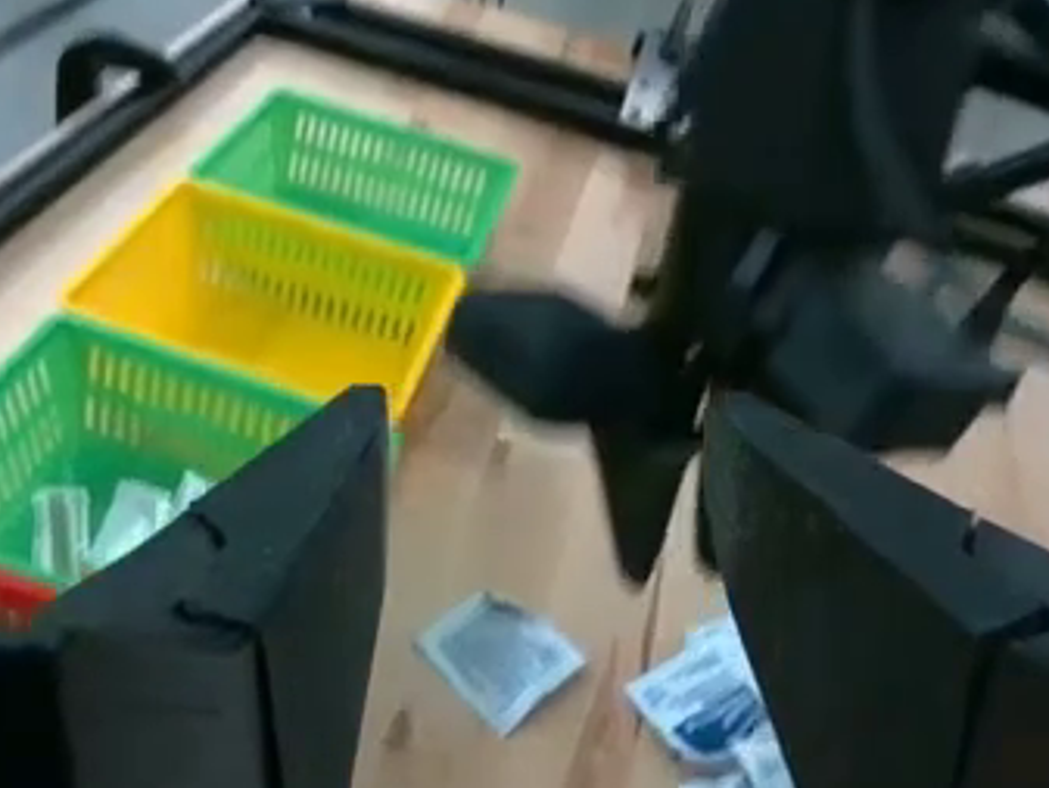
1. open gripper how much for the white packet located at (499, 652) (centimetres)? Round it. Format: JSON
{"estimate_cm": 5}
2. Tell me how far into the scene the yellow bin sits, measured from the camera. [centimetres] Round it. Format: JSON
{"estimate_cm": 53}
